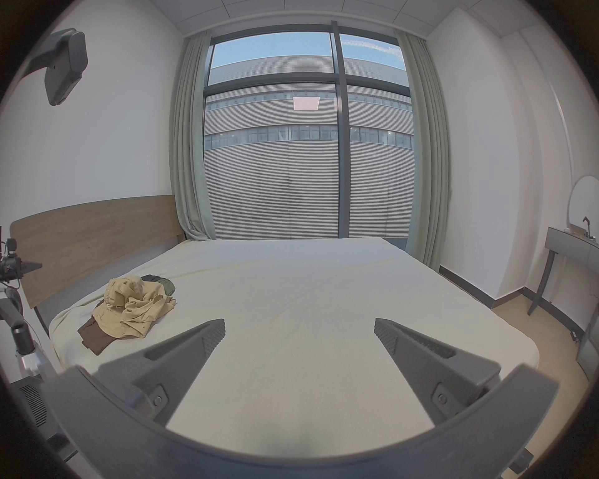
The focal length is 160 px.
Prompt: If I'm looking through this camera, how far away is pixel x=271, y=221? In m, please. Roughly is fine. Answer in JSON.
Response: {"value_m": 1.57}

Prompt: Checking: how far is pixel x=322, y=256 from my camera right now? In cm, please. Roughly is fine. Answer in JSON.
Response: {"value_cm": 102}

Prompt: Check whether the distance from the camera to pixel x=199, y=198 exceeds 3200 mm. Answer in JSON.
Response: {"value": false}

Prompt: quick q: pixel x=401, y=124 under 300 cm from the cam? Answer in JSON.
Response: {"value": true}

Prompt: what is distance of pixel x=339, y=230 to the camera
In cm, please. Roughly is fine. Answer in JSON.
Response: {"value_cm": 152}

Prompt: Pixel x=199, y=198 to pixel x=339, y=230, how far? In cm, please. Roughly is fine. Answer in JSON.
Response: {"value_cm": 135}

